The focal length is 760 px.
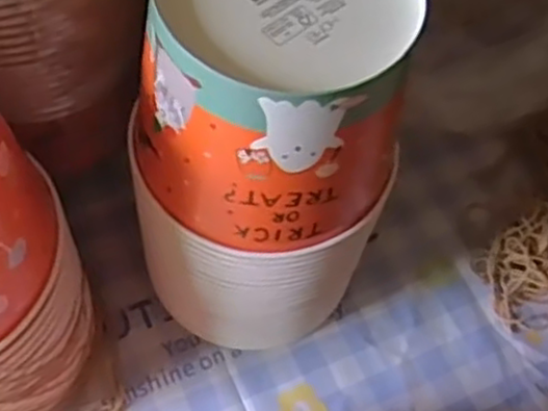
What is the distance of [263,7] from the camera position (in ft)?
1.184

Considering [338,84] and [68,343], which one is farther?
[68,343]

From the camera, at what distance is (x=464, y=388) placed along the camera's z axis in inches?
22.98

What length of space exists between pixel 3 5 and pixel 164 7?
0.394 feet

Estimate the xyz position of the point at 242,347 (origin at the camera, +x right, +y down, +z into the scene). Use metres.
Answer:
(-0.024, 0.106, 0.578)

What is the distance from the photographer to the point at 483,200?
66.6 centimetres

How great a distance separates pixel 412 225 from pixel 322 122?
32.1 centimetres

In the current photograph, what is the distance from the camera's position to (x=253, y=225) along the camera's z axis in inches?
16.32

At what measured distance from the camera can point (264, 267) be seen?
0.455m

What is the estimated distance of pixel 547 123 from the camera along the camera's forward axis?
669mm

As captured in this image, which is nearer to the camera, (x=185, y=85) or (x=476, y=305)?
(x=185, y=85)

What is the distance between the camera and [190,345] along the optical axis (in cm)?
58.3

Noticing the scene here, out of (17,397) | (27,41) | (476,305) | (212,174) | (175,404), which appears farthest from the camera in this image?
(476,305)

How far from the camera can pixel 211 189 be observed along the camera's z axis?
15.67 inches

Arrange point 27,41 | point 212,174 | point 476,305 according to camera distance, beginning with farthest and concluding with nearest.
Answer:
point 476,305 > point 27,41 > point 212,174

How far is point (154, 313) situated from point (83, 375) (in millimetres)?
70

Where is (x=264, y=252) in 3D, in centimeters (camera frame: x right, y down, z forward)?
(-0.6, 2.6, 43.5)

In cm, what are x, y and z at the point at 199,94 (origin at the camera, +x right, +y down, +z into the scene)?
(-3.4, -5.1, 34.4)

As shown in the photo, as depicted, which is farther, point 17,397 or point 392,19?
point 17,397

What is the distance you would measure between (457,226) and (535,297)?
8.3cm

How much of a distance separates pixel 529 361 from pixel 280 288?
0.772 feet

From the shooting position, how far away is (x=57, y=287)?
1.520ft

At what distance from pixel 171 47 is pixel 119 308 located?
11.85 inches
